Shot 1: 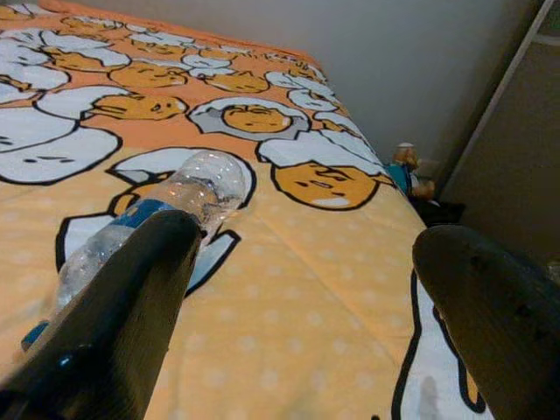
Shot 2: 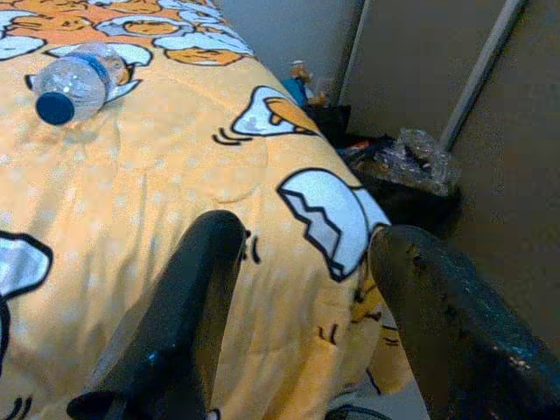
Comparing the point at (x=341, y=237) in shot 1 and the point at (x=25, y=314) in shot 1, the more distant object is the point at (x=341, y=237) in shot 1.
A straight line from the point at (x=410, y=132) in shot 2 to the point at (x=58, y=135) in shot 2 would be 97.3 centimetres long.
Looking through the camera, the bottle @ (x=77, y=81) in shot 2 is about 37.6 centimetres away.
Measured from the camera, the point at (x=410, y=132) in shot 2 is 108.7 centimetres away.
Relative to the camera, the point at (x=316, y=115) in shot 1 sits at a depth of 64.1 centimetres.
